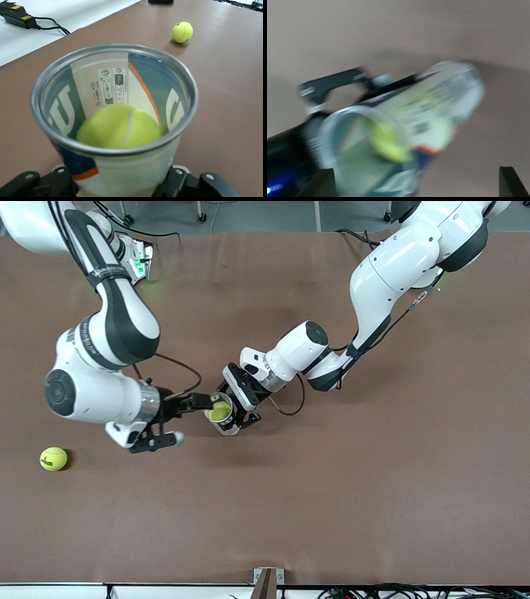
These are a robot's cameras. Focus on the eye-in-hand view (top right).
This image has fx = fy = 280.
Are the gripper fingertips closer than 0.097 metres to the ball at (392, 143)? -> Yes.
